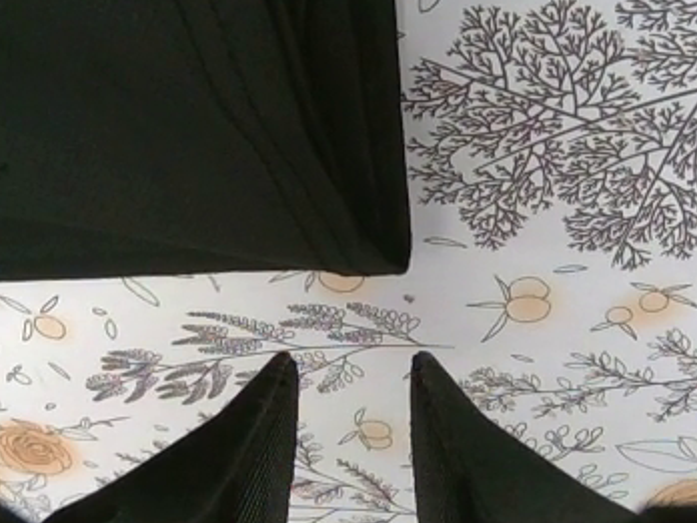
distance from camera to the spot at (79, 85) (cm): 15.9
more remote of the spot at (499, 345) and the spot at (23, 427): spot at (23, 427)
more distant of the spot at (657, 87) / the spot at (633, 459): spot at (633, 459)
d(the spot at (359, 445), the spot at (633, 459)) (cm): 8.2
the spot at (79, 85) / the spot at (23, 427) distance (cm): 14.6
